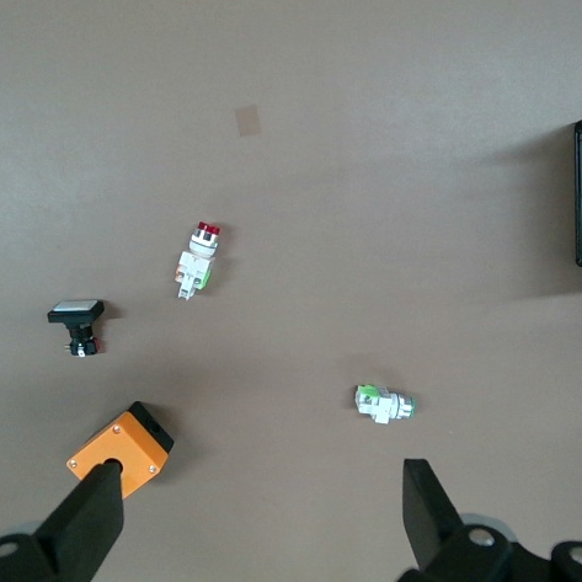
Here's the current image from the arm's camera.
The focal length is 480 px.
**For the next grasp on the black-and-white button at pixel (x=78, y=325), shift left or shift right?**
left

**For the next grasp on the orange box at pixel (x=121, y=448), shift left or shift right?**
left

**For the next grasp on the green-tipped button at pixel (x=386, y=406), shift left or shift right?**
right

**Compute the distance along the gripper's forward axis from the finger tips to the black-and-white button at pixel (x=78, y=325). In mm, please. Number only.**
357

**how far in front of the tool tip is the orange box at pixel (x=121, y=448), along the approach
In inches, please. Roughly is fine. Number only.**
13

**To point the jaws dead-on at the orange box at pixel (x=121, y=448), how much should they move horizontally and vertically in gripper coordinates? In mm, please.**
left 177, down 135

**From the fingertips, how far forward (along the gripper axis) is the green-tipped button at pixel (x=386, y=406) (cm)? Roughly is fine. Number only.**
36

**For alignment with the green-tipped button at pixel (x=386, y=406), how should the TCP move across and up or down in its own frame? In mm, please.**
right 112, down 97

